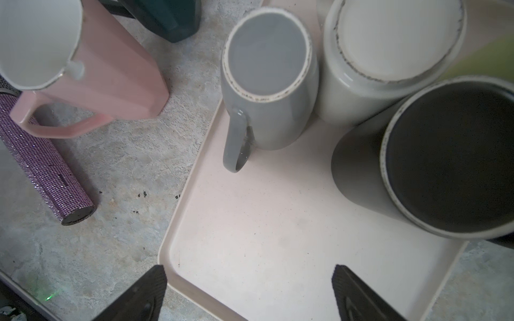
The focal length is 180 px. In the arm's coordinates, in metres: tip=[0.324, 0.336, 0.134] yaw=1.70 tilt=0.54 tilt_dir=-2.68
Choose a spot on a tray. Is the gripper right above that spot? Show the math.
Tray: pixel (265, 226)
Spot straight below the gripper: (264, 224)
Gap right in the picture ≈ 0.001 m
Gap up in the picture ≈ -0.002 m
Picture right, in the arm's axes = (cos(yaw), sin(yaw)) = (cos(1.70), sin(1.70)) = (-0.129, 0.992)
Picture up, in the arm's axes = (-sin(yaw), cos(yaw)) = (-0.992, -0.129)
Move = gap right × picture right + gap up × picture up = 0.001 × (-0.129, 0.992) + (-0.002) × (-0.992, -0.129) = (0.002, 0.001) m
Target = tip + move = (0.324, 0.336) + (0.002, 0.001) = (0.326, 0.337) m
Length of the move = √(0.002² + 0.001²) = 0.002 m
Lined up (within 0.02 m)? 0.002 < 0.02, so yes
